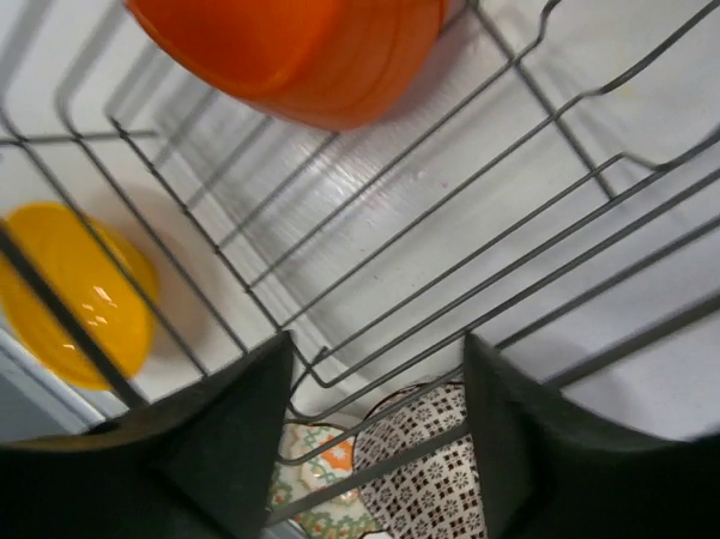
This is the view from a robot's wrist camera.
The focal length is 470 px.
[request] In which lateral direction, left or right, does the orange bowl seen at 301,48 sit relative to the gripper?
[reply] left
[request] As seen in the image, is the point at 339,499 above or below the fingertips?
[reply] below
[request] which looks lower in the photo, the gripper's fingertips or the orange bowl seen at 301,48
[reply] the gripper's fingertips
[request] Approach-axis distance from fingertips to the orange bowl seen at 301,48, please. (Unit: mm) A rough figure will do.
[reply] 74
